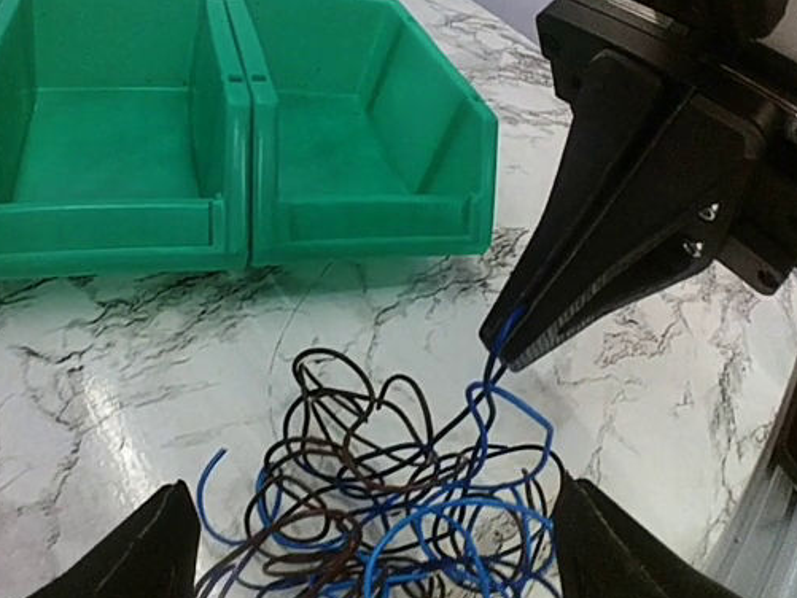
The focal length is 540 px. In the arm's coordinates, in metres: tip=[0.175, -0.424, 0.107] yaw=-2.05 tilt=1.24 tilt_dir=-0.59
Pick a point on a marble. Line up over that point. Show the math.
Marble: at (23, 412)
Going straight down, the gripper lands at: (290, 580)
Error right in the picture ≈ -0.108 m
Error up in the picture ≈ 0.043 m
Picture right, in the arm's axes = (cos(yaw), sin(yaw)) = (cos(-2.05), sin(-2.05)) = (-0.461, -0.887)
Picture up, in the arm's axes = (-sin(yaw), cos(yaw)) = (0.887, -0.461)
Move = error right × picture right + error up × picture up = -0.108 × (-0.461, -0.887) + 0.043 × (0.887, -0.461) = (0.088, 0.076) m
Target = tip + move = (0.175, -0.424) + (0.088, 0.076) = (0.263, -0.348) m
Length of the move = √(0.088² + 0.076²) = 0.116 m
Already lined up (within 0.02 m)? 0.116 ≥ 0.02, so no
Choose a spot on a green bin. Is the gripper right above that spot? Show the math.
Green bin: at (101, 102)
Going straight down, the gripper lands at: (290, 580)
Error right in the picture ≈ -0.145 m
Error up in the picture ≈ 0.237 m
Picture right, in the arm's axes = (cos(yaw), sin(yaw)) = (cos(-2.05), sin(-2.05)) = (-0.461, -0.887)
Picture up, in the arm's axes = (-sin(yaw), cos(yaw)) = (0.887, -0.461)
Move = error right × picture right + error up × picture up = -0.145 × (-0.461, -0.887) + 0.237 × (0.887, -0.461) = (0.277, 0.019) m
Target = tip + move = (0.175, -0.424) + (0.277, 0.019) = (0.452, -0.405) m
Length of the move = √(0.277² + 0.019²) = 0.278 m
Lined up (within 0.02 m)? 0.278 ≥ 0.02, so no
